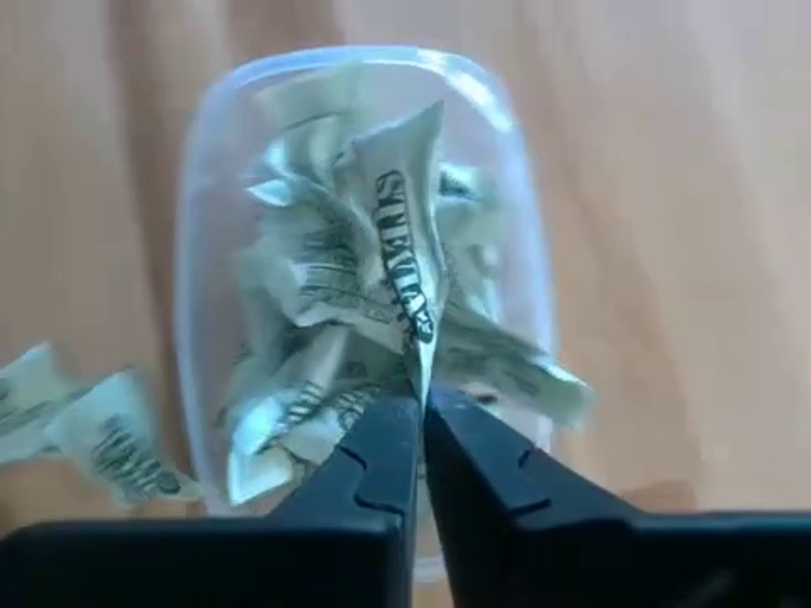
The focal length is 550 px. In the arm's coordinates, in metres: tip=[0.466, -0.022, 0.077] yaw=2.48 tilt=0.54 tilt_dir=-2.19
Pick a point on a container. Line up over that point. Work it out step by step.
Container: at (421, 75)
Spot straight below the gripper: (407, 402)
Gap right in the picture ≈ 0.004 m
Gap up in the picture ≈ 0.097 m
Picture right, in the arm's axes = (cos(yaw), sin(yaw)) = (cos(2.48), sin(2.48)) = (-0.789, 0.614)
Picture up, in the arm's axes = (-sin(yaw), cos(yaw)) = (-0.614, -0.789)
Move = gap right × picture right + gap up × picture up = 0.004 × (-0.789, 0.614) + 0.097 × (-0.614, -0.789) = (-0.063, -0.074) m
Goal = tip + move = (0.466, -0.022) + (-0.063, -0.074) = (0.403, -0.096) m
Distance to move = √((-0.063)² + (-0.074)²) = 0.097 m
Lined up already (within 0.02 m)? 0.097 ≥ 0.02, so no
